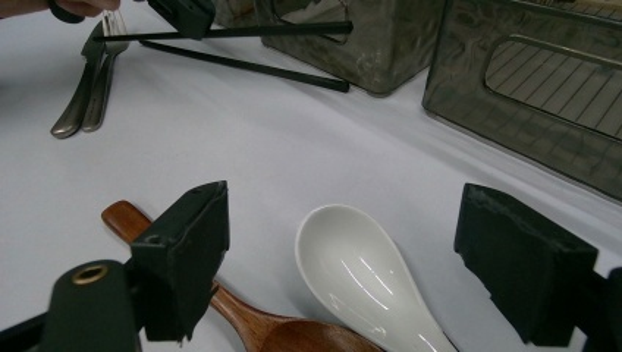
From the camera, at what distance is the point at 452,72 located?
0.182 m

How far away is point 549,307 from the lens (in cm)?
6.4

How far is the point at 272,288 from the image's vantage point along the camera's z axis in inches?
5.60

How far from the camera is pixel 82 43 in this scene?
0.350 meters

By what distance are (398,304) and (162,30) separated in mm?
372

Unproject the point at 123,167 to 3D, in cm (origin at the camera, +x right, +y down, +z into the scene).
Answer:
(-12.1, -0.5, 20.6)

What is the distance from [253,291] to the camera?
14.2cm

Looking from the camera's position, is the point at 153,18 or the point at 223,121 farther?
the point at 153,18

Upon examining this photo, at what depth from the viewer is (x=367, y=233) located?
0.142 m

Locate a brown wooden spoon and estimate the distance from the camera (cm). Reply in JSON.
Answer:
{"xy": [241, 323], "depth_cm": 12.3}

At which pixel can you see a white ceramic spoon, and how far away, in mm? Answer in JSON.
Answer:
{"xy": [360, 270], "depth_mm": 136}

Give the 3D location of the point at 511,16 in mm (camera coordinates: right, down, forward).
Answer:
(92, -73, 146)

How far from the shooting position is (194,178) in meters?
0.194

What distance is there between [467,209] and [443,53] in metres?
0.124

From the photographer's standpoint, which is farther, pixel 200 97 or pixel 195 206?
pixel 200 97

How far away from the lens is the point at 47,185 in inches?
7.89

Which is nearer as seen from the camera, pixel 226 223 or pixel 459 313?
pixel 226 223

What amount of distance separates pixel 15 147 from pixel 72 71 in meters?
0.111

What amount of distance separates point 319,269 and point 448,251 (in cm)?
6.2
